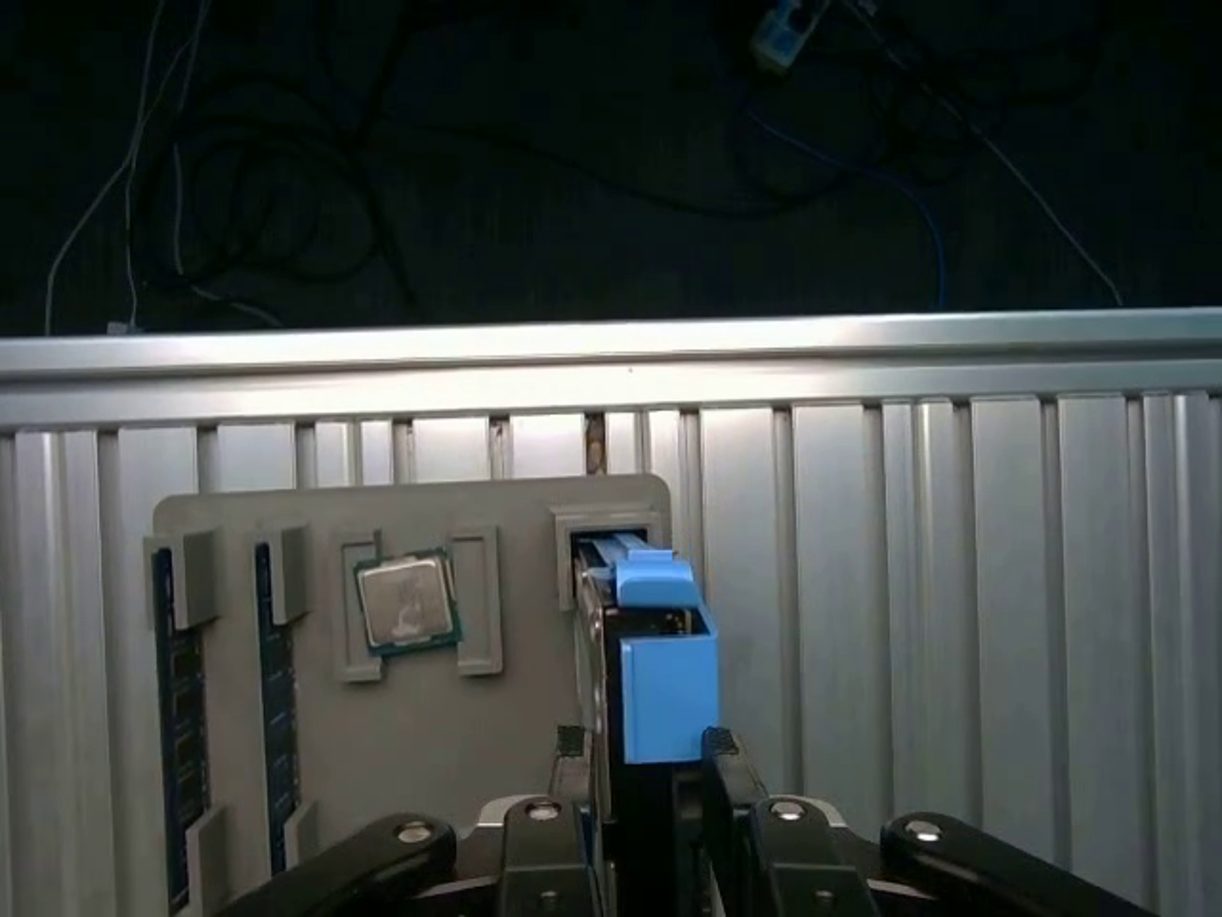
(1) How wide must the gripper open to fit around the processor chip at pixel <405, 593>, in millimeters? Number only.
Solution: 35
